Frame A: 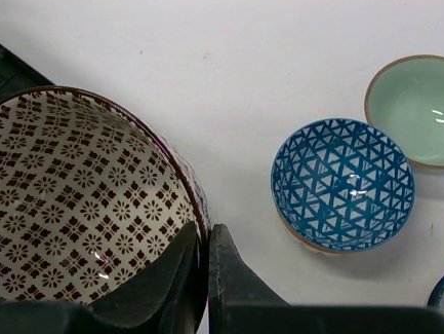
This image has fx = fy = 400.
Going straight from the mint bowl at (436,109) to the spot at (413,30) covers 13 cm.
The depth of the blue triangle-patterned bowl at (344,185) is 38 cm.
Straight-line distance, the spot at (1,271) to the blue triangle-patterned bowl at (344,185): 30 cm.
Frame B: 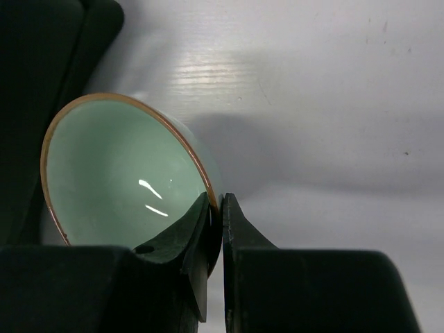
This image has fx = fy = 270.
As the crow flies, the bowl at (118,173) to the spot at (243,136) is 10 cm.
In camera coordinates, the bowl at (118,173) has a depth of 18 cm.
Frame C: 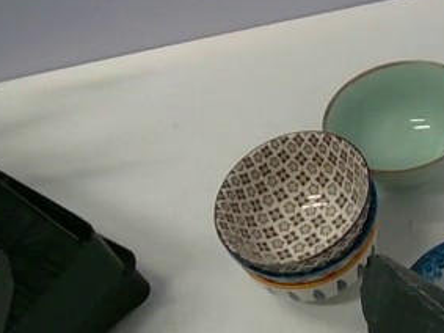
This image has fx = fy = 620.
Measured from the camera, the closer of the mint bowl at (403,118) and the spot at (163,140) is the mint bowl at (403,118).
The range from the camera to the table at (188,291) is 53 cm.
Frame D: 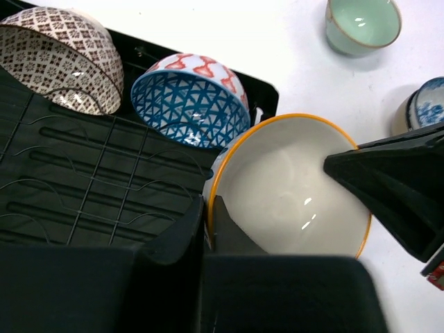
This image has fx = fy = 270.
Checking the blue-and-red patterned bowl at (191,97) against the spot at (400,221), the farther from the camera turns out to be the blue-and-red patterned bowl at (191,97).
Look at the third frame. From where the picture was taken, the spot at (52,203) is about 50 cm away.
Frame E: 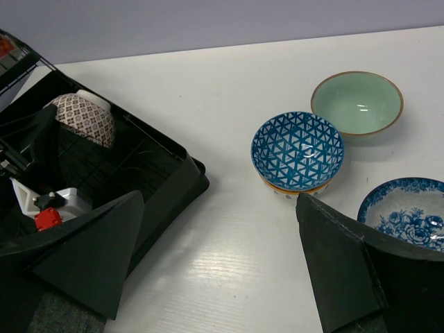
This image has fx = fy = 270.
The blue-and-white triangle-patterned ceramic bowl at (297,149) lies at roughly 40 cm from the camera.
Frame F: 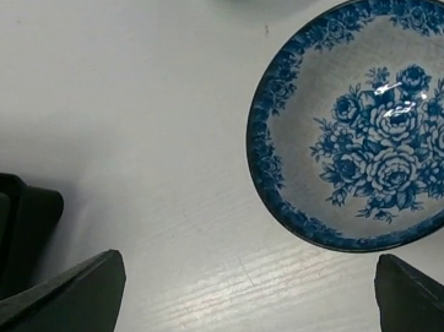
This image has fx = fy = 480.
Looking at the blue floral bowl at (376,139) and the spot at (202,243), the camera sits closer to the blue floral bowl at (376,139).
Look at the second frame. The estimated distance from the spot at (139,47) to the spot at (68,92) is 7 cm.
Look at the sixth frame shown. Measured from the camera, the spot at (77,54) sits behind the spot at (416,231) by 26 cm.
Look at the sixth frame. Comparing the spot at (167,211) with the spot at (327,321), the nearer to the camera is the spot at (327,321).
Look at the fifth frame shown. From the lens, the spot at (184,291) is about 37 cm away.
